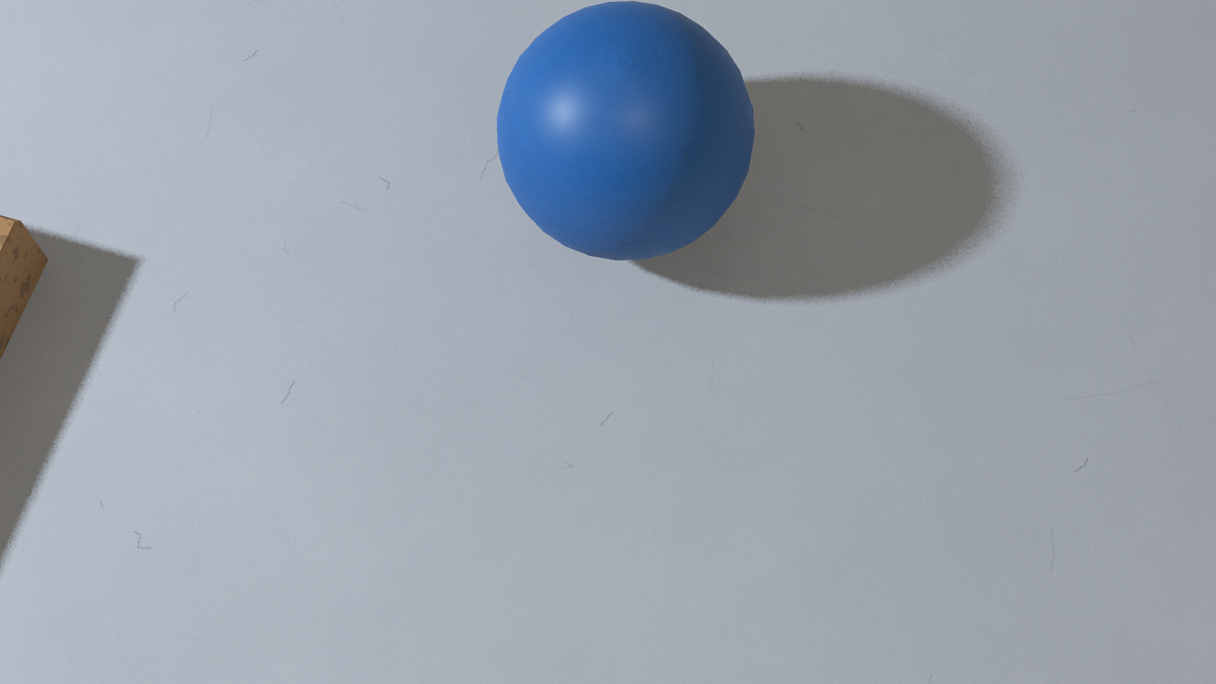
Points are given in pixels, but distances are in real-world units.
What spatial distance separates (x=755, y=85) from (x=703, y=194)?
2.56 inches

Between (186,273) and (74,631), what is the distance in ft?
0.281

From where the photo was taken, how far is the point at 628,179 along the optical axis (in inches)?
13.90

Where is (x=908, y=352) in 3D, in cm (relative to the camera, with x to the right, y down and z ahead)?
(6.8, 0.2, 38.8)

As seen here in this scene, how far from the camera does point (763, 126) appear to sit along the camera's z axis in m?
0.411

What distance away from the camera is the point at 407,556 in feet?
1.214

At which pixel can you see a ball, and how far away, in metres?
[625,130], 0.350 metres

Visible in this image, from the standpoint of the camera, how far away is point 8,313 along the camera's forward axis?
1.266ft

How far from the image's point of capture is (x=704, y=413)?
382mm

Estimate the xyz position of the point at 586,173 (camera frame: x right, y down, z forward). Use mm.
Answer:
(-4, -35, 354)

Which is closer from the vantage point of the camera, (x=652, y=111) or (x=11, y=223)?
(x=652, y=111)

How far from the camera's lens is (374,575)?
36.9 cm

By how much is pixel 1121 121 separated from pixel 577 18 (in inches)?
5.46

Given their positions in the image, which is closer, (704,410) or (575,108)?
(575,108)

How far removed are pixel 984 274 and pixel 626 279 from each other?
8.3 centimetres

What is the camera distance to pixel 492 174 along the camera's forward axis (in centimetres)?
40.7

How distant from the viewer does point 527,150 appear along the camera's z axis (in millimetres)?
360

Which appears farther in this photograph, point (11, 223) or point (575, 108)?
point (11, 223)
